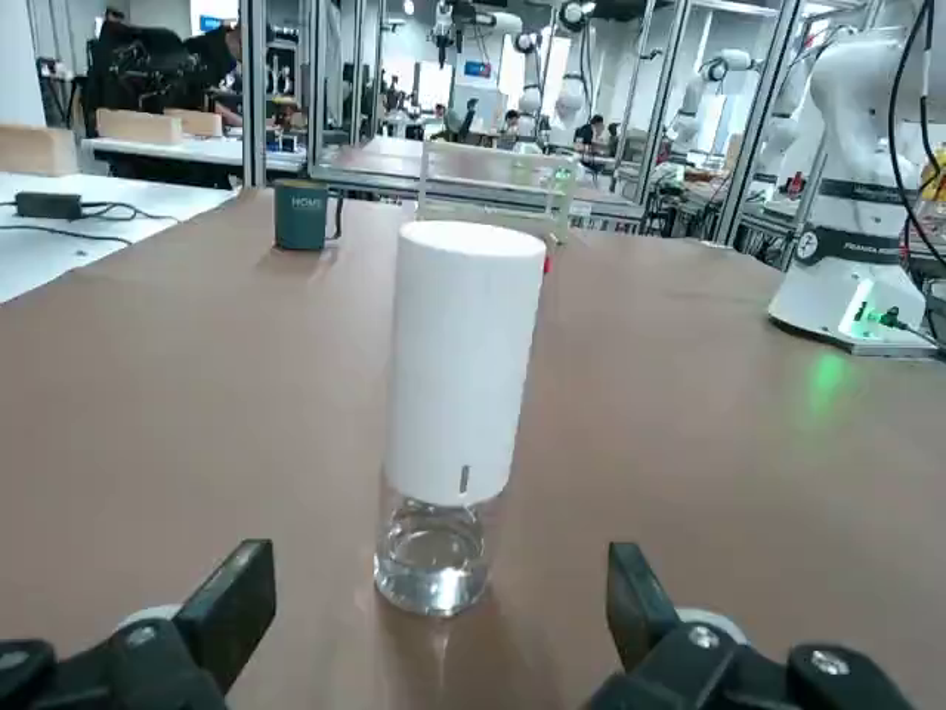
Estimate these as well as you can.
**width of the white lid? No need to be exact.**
0.06 m

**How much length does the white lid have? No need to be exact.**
0.13 m

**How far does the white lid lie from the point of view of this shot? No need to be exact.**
0.23 m

